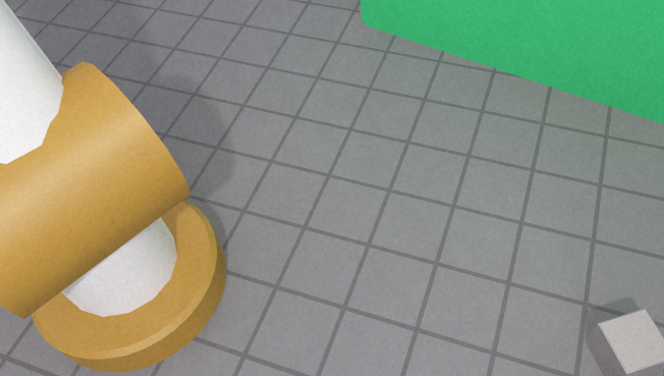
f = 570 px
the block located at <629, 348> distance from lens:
342 millimeters
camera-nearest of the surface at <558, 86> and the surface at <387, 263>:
the surface at <387, 263>
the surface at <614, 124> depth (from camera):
487 millimeters
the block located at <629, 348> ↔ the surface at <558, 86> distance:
262 millimeters
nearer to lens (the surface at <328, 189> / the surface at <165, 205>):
the surface at <165, 205>
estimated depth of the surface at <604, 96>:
495 millimeters
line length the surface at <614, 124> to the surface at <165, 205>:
384 millimeters
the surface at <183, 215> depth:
436 millimeters
